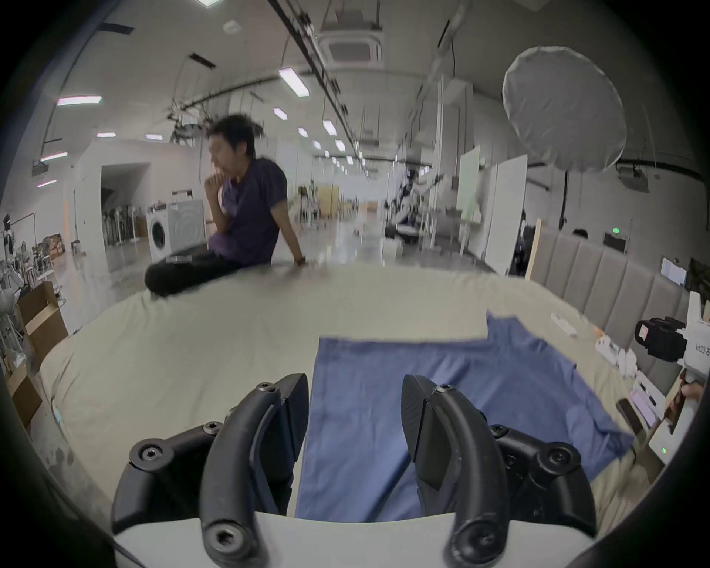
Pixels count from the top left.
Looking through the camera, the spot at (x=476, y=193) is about 3.48 meters away.
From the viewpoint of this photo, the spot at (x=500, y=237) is 2.78 meters away.
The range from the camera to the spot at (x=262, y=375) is 0.42 meters.
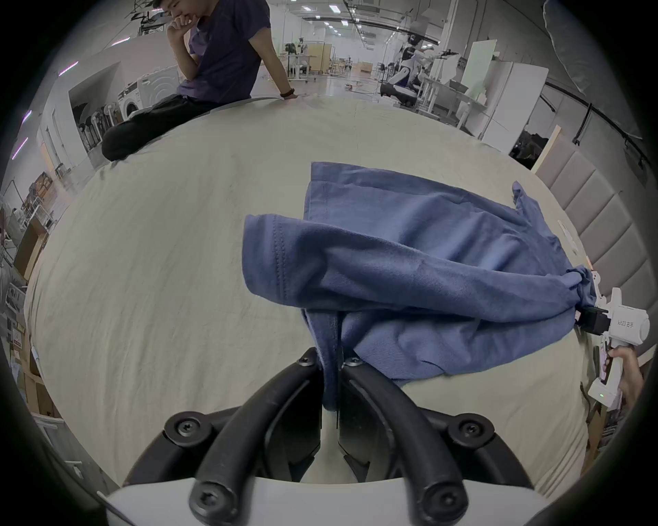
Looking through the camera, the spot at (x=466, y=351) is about 0.13 meters away.
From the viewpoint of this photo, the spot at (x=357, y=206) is 0.21 meters away.
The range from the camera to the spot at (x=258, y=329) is 0.15 meters.
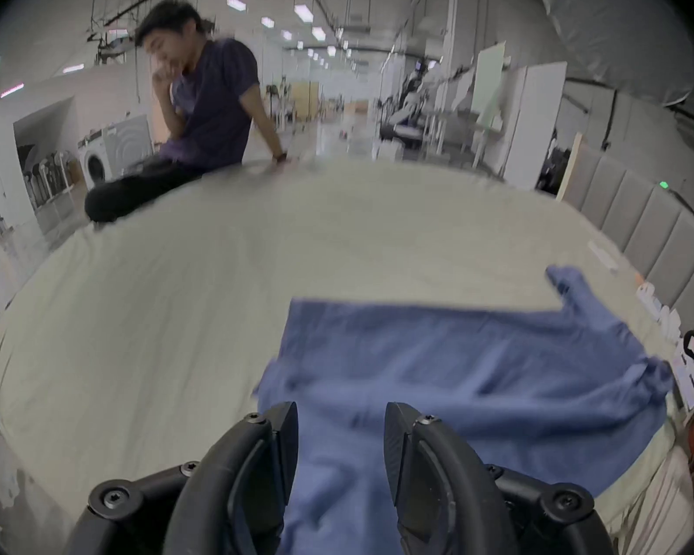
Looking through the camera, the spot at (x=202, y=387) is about 0.25 meters away.
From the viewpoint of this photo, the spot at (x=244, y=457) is 0.06 meters away.
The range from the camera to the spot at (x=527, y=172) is 2.39 meters.
